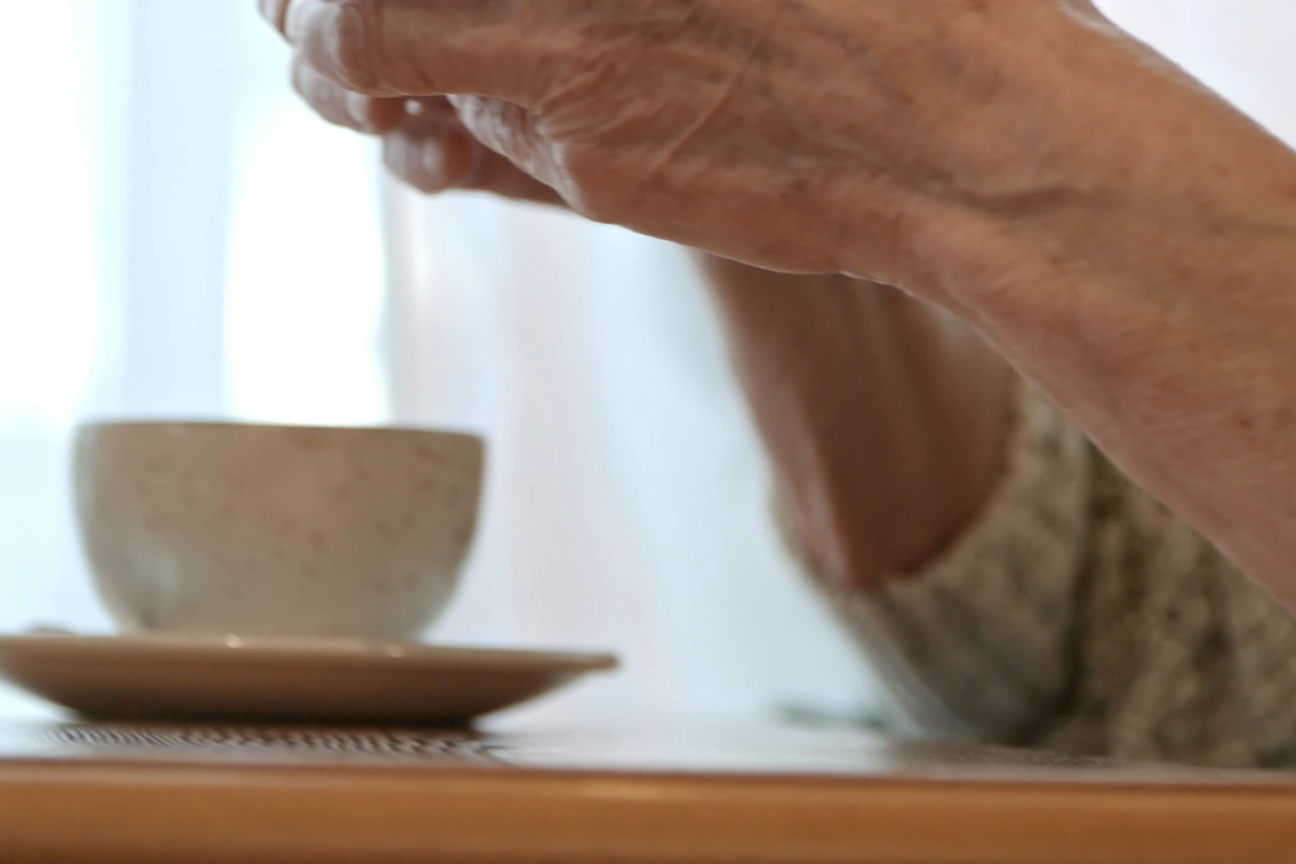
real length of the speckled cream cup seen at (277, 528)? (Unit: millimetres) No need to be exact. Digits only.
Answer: 92
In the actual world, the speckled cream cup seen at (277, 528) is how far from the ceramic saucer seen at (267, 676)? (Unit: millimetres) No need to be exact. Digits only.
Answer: 75
